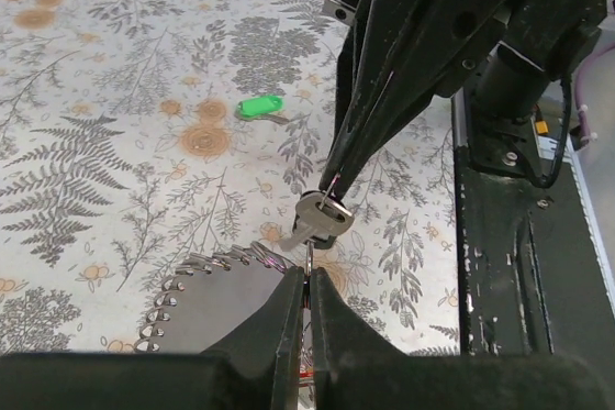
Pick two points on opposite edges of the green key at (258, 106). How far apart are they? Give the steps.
True size ~ 4.8 cm
Edge pixels: (236, 112), (282, 101)
Apparent size = sqrt((282 - 236)**2 + (112 - 101)**2) = 47 px
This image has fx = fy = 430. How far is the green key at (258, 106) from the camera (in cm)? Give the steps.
Distance from the camera = focal length * true size / apparent size = 430 * 4.8 / 47 = 43.9 cm
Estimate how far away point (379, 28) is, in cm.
15.4
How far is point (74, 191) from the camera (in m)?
0.337
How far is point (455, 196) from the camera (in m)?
0.398
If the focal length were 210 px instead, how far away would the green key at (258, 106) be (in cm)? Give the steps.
Distance from the camera = focal length * true size / apparent size = 210 * 4.8 / 47 = 21.4 cm
